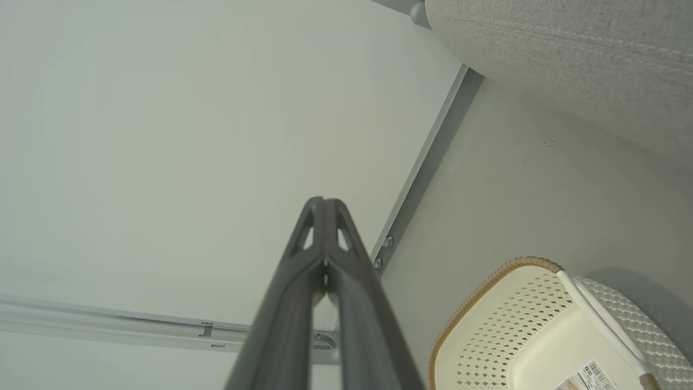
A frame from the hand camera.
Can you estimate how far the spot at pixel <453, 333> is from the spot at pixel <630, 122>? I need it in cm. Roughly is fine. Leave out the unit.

40

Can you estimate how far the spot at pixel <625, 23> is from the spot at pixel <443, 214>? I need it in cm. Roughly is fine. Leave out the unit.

68

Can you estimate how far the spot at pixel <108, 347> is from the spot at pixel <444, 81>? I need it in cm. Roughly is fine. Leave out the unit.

105

